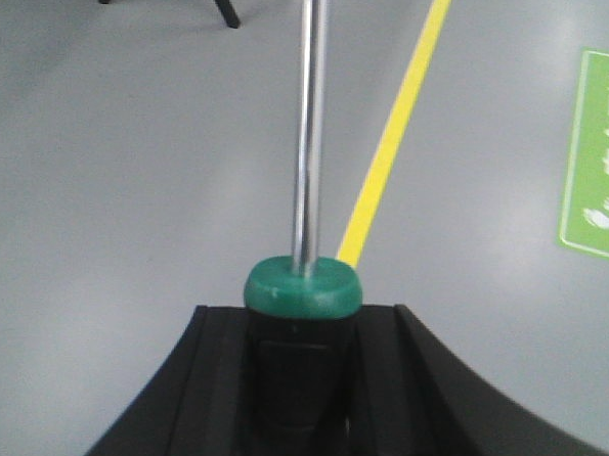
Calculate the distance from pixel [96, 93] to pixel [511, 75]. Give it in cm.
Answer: 136.7 cm
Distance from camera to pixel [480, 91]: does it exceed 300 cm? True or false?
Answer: false
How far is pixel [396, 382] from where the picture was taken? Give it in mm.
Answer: 100 mm
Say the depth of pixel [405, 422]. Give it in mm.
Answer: 92 mm
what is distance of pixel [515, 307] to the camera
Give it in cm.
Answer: 125.9 cm
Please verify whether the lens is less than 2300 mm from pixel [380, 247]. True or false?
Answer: true
